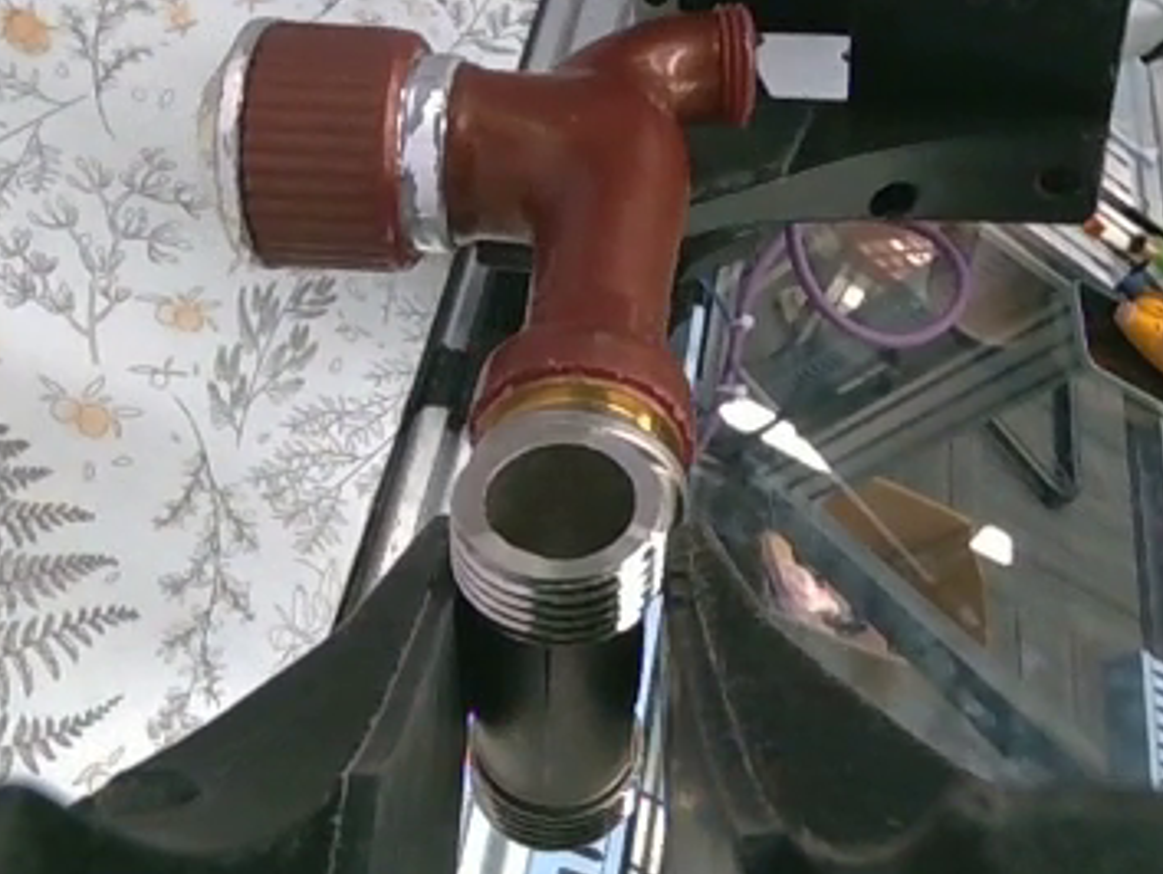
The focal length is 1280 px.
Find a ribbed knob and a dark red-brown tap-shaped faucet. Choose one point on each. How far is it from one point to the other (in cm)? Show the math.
Ribbed knob: at (317, 93), depth ≈ 17.8 cm
Dark red-brown tap-shaped faucet: at (369, 152), depth ≈ 17.7 cm
Difference across the image ≈ 1.1 cm
Depth difference = 17.8 - 17.7 = 0.1 cm
Total distance = sqrt(difference across the image^2 + depth difference^2) = sqrt(1.1^2 + 0.1^2) = 1.1 cm
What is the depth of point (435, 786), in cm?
10.8
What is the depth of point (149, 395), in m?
0.466
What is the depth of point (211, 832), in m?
0.063
